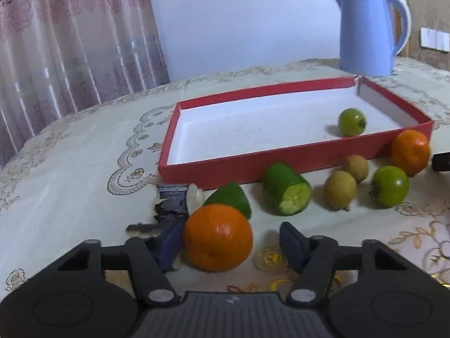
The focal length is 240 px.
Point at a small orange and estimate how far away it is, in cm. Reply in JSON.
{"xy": [218, 237], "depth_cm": 12.8}
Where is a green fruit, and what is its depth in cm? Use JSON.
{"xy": [390, 182], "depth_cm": 15.8}
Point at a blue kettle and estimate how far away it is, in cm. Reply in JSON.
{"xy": [370, 49], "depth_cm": 46.8}
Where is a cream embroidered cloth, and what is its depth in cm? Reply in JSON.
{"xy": [83, 180], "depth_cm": 27.4}
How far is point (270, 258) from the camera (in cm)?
15.0
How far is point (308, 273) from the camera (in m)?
0.072
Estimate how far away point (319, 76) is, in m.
0.513
